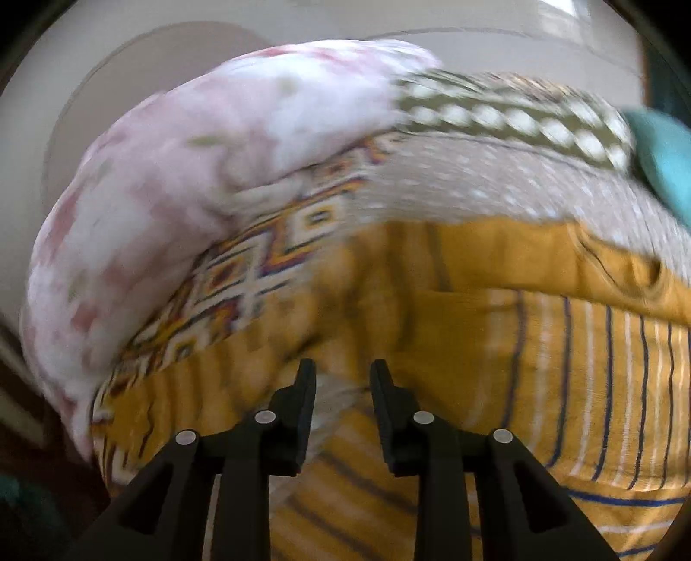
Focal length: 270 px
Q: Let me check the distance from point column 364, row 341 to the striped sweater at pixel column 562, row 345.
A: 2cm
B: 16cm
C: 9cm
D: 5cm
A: B
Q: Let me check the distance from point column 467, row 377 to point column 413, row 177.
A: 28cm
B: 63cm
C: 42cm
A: A
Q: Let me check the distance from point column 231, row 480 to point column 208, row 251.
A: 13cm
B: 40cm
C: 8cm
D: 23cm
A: B
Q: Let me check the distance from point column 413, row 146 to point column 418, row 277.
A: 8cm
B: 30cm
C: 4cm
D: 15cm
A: B
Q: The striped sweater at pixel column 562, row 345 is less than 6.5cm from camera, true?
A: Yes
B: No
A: B
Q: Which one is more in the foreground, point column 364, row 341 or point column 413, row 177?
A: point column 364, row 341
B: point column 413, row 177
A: A
